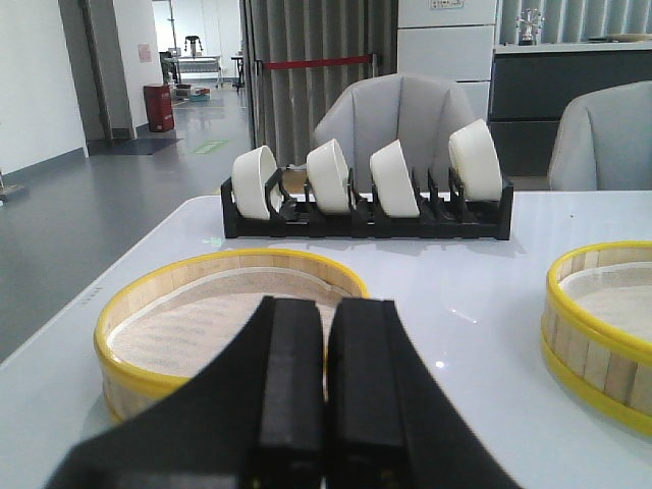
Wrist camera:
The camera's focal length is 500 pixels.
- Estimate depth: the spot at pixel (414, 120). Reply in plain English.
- The depth is 154.9 cm.
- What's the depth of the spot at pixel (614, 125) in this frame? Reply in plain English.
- About 103.6 cm.
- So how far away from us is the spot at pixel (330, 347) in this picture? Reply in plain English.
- The camera is 10.5 cm from the spot at pixel (330, 347).
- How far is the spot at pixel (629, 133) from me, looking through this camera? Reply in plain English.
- It's 103.9 cm away.
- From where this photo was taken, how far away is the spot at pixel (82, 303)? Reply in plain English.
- It's roughly 56.8 cm from the lens.
